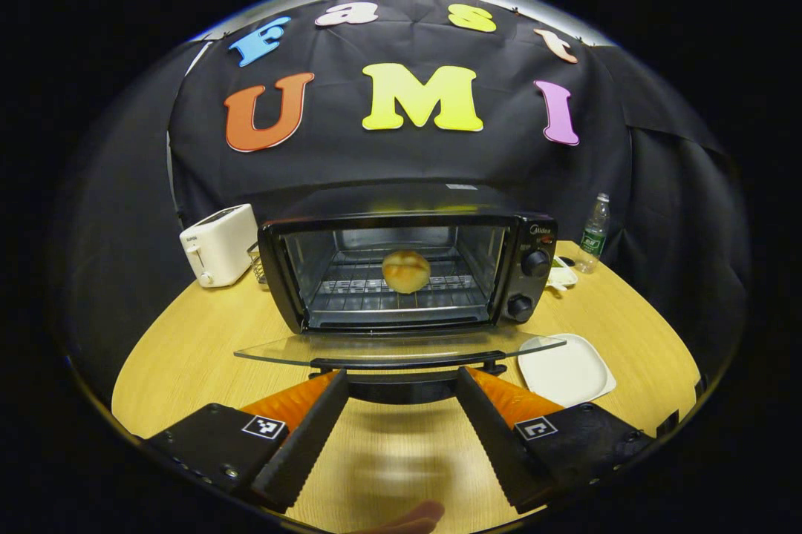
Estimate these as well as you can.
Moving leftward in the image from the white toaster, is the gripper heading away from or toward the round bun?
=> away from
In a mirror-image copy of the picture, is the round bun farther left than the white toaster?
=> yes
